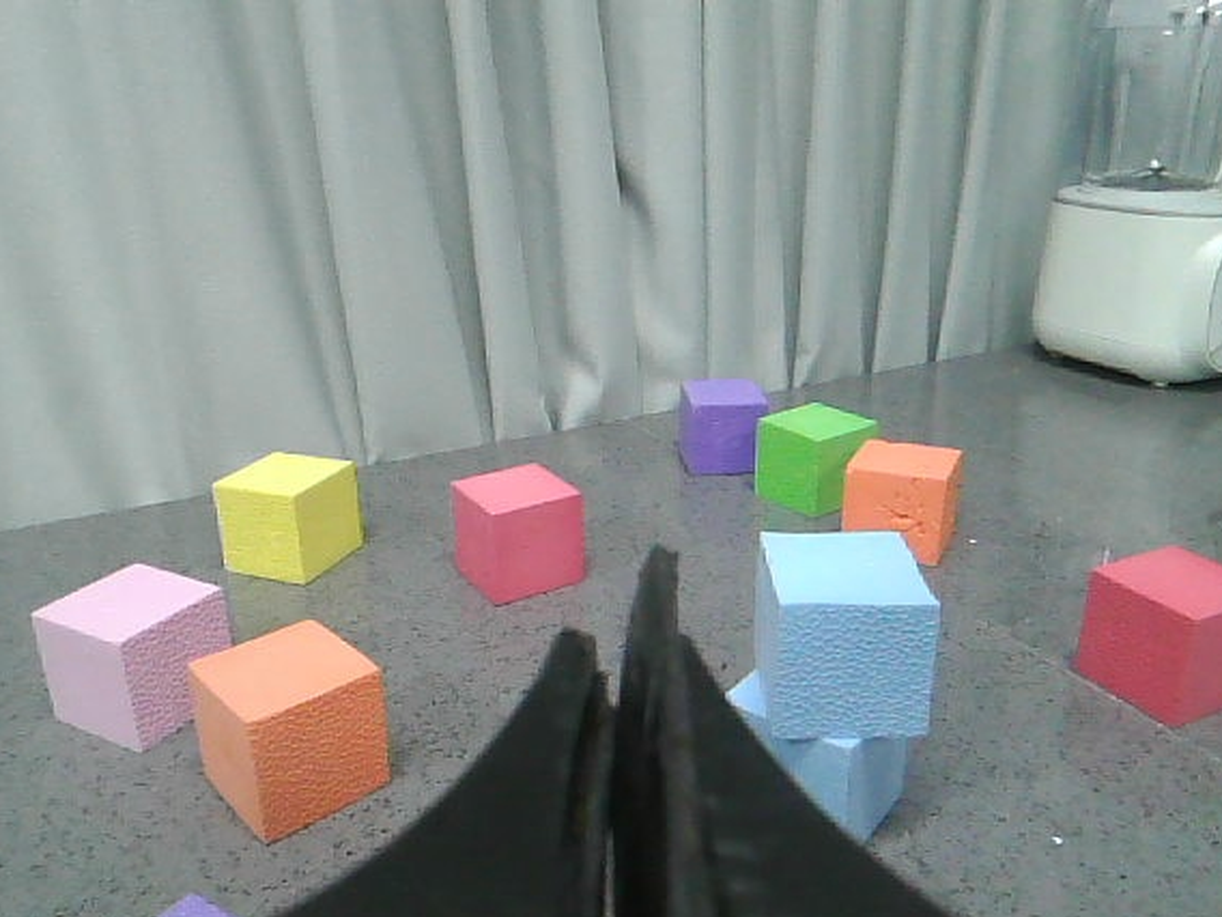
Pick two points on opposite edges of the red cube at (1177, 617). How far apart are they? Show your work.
Real span: about 8.9 cm
Opposite edges: (1153, 718), (1194, 553)
Span in pixels = sqrt((1194 - 1153)^2 + (718 - 553)^2) = 170 px
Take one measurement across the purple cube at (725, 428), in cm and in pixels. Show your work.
Real span: about 7.5 cm
Opposite edges: (725, 379), (725, 472)
Span in pixels = 472 - 379 = 93 px
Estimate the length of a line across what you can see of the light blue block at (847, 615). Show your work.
Real span: about 8.2 cm
Opposite edges: (847, 532), (847, 737)
Span in pixels = 737 - 532 = 205 px
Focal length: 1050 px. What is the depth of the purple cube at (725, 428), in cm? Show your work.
Depth = focal length * real span / span in pixels = 1050 * 7.5 / 93 = 84.7 cm
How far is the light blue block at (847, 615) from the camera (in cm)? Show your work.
Depth = focal length * real span / span in pixels = 1050 * 8.2 / 205 = 42.0 cm
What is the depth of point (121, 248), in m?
0.720
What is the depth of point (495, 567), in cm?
61.8
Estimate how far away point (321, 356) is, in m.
0.813
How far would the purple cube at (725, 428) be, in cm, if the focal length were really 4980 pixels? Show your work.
Depth = focal length * real span / span in pixels = 4980 * 7.5 / 93 = 401.6 cm
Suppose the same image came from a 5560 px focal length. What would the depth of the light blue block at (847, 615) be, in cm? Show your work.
Depth = focal length * real span / span in pixels = 5560 * 8.2 / 205 = 222.4 cm
